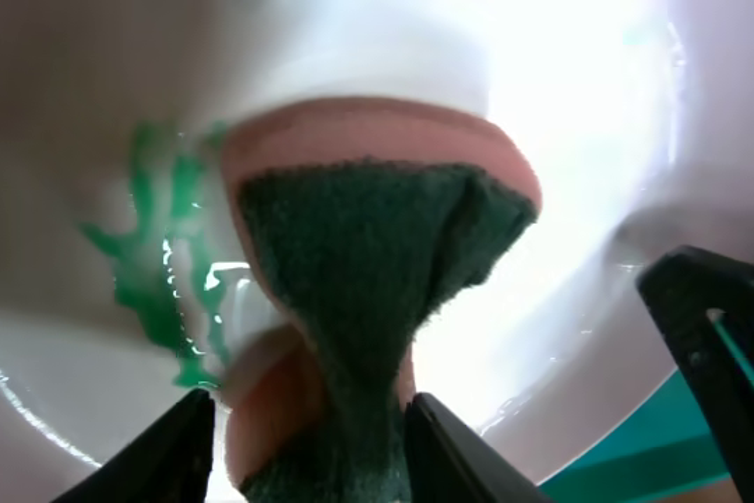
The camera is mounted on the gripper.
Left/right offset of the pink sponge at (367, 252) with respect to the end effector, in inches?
0.4 right

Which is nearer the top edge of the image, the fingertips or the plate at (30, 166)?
The plate at (30, 166)

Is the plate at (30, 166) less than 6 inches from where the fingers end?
Yes

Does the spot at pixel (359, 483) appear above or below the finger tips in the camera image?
Below

